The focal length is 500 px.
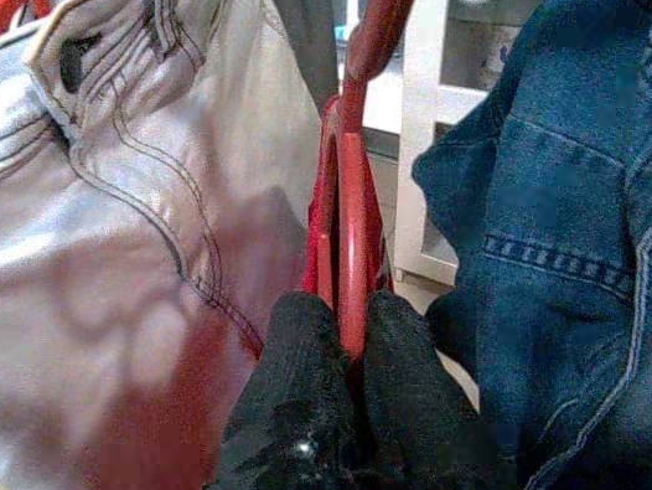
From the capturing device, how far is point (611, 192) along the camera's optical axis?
0.206 m

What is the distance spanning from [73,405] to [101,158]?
0.095 meters

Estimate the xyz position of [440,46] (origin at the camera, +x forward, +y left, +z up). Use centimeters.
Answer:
(77.8, -17.4, 30.1)

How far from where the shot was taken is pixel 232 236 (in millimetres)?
275

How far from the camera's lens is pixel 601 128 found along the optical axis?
204 millimetres

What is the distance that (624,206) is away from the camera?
0.656 ft

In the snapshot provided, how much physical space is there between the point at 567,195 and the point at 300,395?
0.625 ft

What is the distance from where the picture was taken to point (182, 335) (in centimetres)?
23.3

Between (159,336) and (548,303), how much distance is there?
0.573ft

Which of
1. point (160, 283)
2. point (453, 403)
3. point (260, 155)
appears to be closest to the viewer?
point (453, 403)

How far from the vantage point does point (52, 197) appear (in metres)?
0.175

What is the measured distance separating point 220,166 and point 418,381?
21.5 cm

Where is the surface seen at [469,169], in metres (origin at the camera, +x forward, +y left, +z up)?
(0.340, -0.095, 0.050)

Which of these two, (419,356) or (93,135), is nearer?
(419,356)

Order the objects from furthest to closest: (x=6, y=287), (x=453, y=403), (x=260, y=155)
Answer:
(x=260, y=155), (x=6, y=287), (x=453, y=403)

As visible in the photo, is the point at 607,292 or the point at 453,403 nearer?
the point at 453,403

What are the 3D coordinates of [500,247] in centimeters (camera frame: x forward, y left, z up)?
(24.2, -8.2, -0.1)

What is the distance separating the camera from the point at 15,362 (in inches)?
6.30

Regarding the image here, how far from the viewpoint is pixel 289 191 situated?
1.109 ft

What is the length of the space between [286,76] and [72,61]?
0.601 ft

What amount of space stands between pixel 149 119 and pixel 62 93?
0.189 feet

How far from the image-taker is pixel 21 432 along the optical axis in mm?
162

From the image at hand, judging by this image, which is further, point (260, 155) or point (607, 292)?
point (260, 155)
